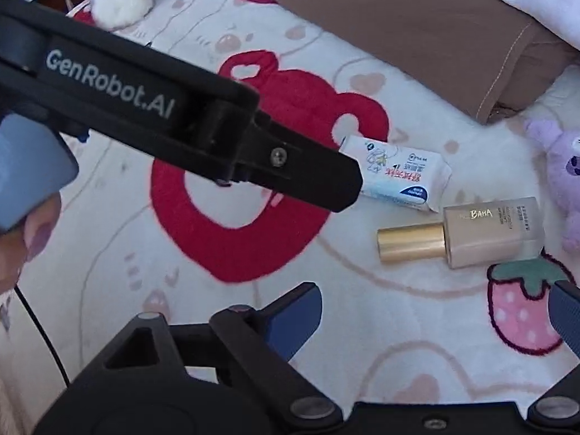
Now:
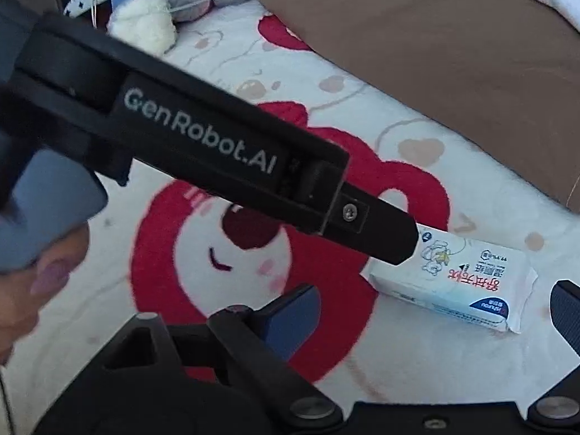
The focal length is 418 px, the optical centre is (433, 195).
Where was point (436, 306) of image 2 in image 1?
[378, 194]
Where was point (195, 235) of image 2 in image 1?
hidden
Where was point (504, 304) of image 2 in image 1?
[424, 190]
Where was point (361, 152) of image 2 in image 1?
[321, 87]
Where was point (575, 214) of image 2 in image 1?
[482, 125]
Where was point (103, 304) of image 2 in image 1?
[133, 229]
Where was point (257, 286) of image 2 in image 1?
[252, 194]
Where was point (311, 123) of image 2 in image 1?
[281, 68]
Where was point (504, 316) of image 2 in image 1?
[424, 198]
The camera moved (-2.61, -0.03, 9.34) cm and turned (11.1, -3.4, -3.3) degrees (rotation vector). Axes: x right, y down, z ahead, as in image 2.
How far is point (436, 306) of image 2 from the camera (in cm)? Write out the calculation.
In image 1: (378, 194)
Lens distortion: small
Corrected for the turn = (378, 194) rotated by (-11.1, 3.4, 3.3) degrees = (400, 273)
Shift in x = 400 - 436 = -36 px
Pixels from centre = 400 - 433 = -33 px
Depth = (focal length × move right - pixels from centre × move ahead) / shift = (418 × (-2.61) - (-33) × 9.34) / (-36) = (-1090.98 - (-308.22)) / (-36) = -782.76 / (-36) = 21.7 cm
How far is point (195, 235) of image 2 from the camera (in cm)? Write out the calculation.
In image 1: hidden, so can't triangulate
Depth by eye ≈ 25.7 cm
